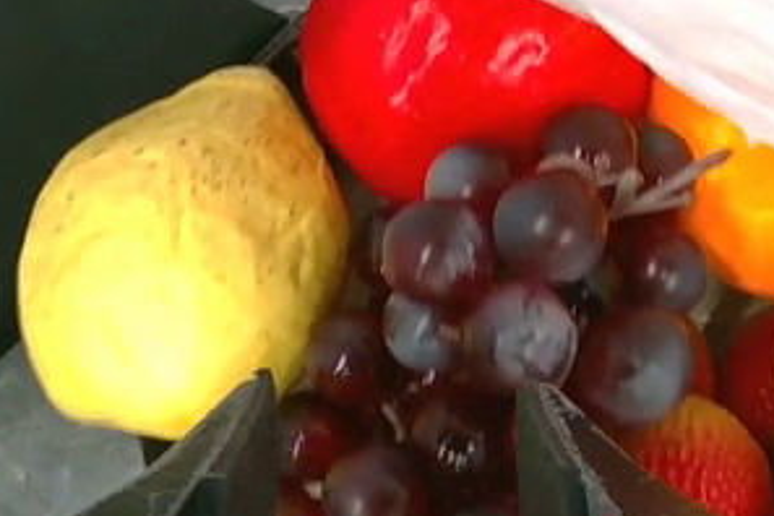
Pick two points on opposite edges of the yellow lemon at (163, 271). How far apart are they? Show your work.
True span ≈ 7.3 cm
Edges: (25, 339), (337, 188)
Span in pixels = √((337 - 25)² + (339 - 188)²) = 347 px
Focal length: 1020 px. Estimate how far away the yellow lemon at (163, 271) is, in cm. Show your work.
Distance = focal length · true span / span in pixels = 1020 · 7.3 / 347 = 21.5 cm
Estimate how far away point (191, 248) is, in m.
0.20
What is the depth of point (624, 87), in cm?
21.2
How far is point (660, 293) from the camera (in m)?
0.20
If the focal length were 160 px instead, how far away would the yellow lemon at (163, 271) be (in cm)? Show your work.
Distance = focal length · true span / span in pixels = 160 · 7.3 / 347 = 3.4 cm
